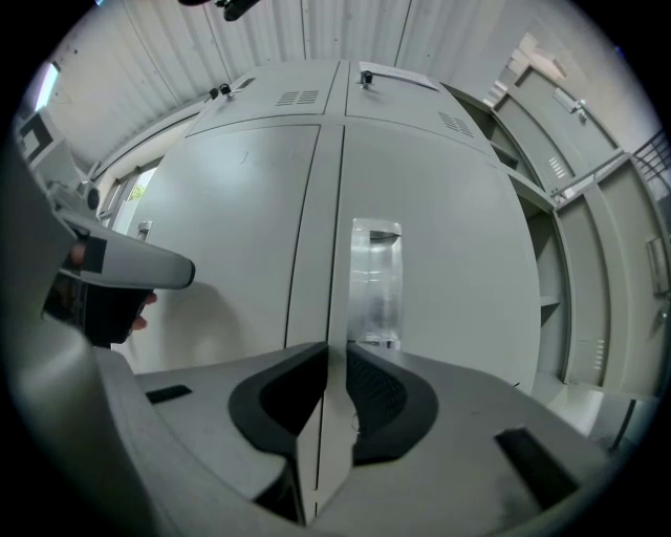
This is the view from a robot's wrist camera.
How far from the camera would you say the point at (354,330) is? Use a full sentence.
From the viewpoint of this photo, the point at (354,330) is 12.3 centimetres away.
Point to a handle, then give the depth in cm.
(376,281), 13.1 centimetres
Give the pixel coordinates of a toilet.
I can't tell, because I don't see any toilet.
